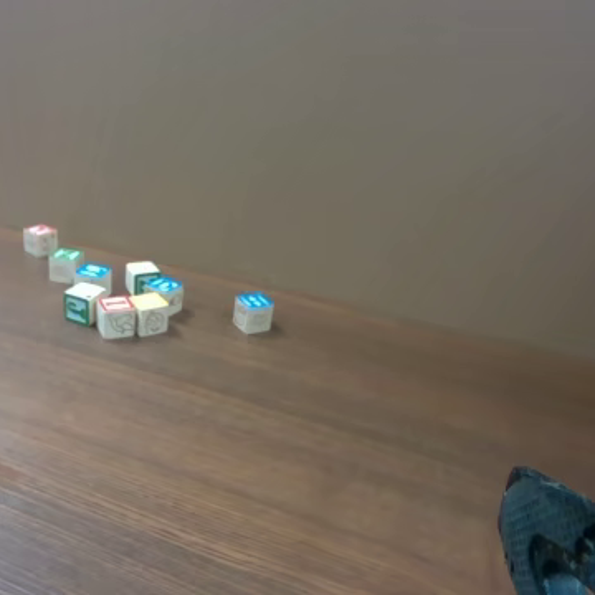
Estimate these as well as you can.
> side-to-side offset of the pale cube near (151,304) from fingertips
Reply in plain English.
Looks like 0.091 metres to the left.
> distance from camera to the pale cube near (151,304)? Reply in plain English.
The camera is 0.515 metres from the pale cube near (151,304).
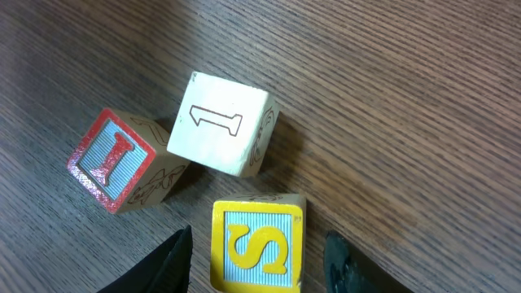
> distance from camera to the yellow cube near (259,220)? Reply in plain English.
The camera is 0.083 metres from the yellow cube near (259,220).
